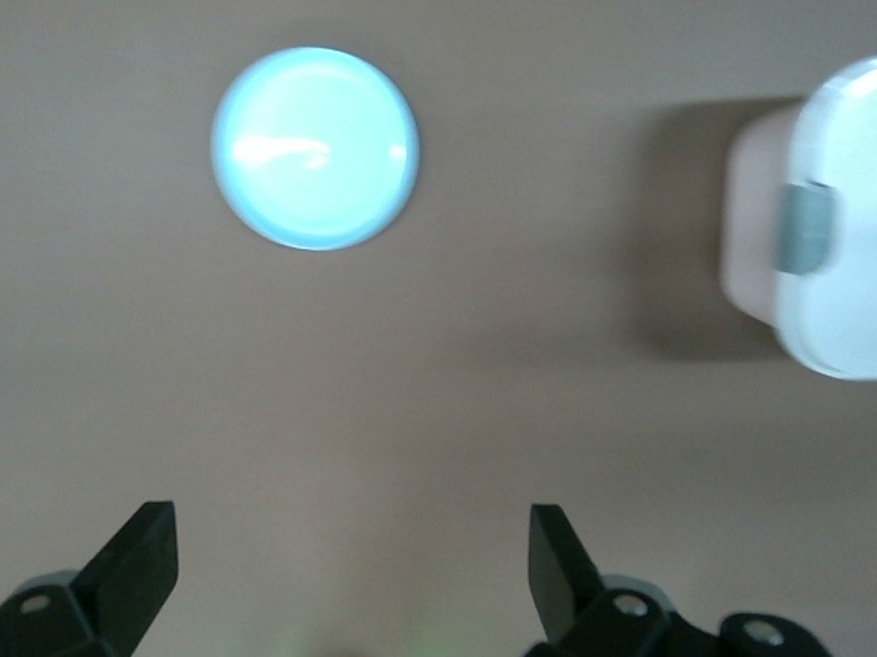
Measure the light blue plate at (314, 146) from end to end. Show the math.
Physical size ≈ 19.6 cm
Edge pixels: (212, 149), (418, 149)
Size in the image = 418 - 212 = 206 px
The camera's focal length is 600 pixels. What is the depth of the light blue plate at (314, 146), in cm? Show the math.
Depth = focal length × physical size / size in the image = 600 × 19.6 / 206 = 57.1 cm
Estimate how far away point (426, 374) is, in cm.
62.8
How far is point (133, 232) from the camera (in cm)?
60.1
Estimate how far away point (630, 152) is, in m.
0.579
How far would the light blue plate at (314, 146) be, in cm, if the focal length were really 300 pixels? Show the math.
Depth = focal length × physical size / size in the image = 300 × 19.6 / 206 = 28.5 cm
